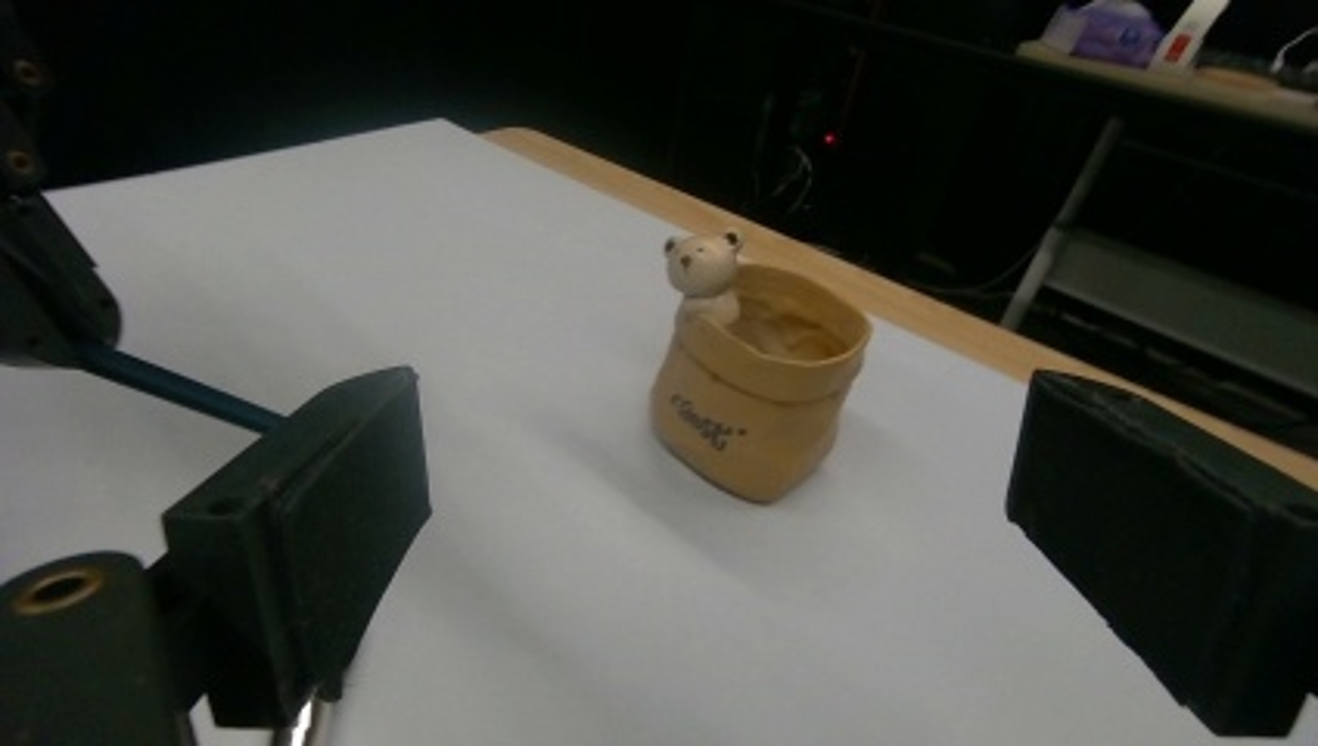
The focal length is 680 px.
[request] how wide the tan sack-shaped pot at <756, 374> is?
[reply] 71 mm
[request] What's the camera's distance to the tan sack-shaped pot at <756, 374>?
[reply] 251 mm
